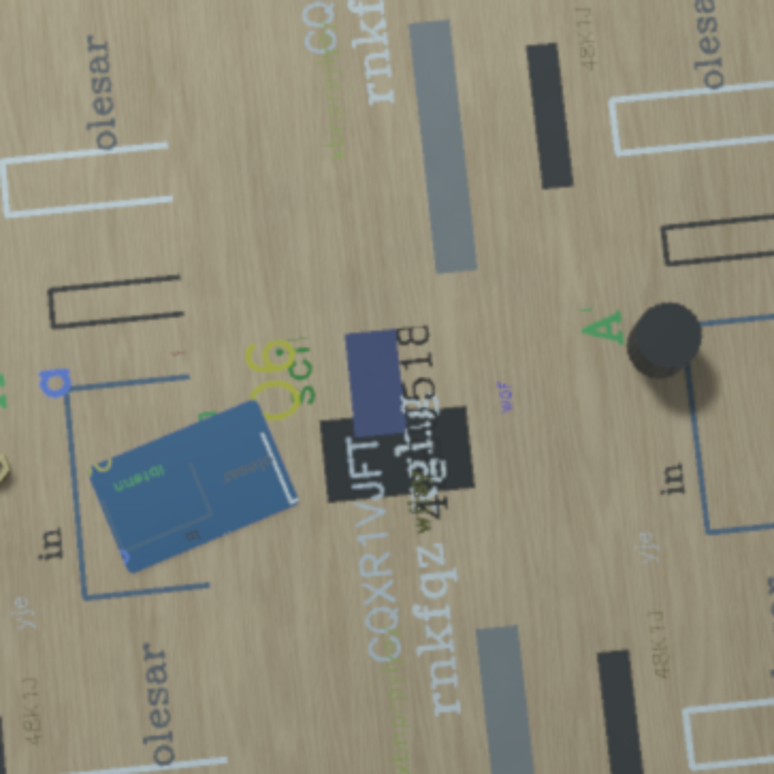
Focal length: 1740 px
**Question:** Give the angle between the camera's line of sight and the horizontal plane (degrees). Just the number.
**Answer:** 80

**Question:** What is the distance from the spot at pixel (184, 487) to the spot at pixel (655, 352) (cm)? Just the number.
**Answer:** 22.5

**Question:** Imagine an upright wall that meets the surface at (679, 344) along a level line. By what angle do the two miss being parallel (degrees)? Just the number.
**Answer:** 90

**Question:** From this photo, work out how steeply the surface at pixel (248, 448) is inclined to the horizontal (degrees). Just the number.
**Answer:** 0

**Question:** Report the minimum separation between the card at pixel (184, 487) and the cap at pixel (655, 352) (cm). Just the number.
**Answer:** 16.8

